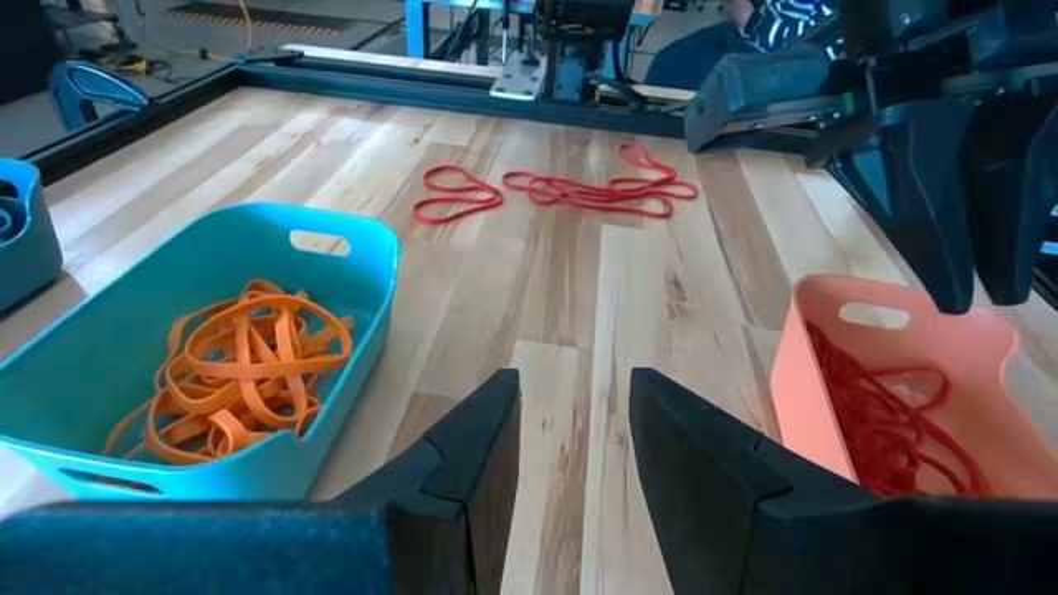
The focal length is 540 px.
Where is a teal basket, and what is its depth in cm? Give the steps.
Location: (30, 255)
Opposite edges: (31, 166), (31, 295)
Span in pixels = 295 - 166 = 129 px
True span ~ 6.9 cm
Distance = focal length * true span / span in pixels = 540 * 6.9 / 129 = 28.9 cm
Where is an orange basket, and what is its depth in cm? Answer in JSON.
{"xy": [964, 344], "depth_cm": 25.8}
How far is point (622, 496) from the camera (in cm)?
22.7
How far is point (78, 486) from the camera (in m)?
0.17
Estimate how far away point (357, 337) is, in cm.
28.2
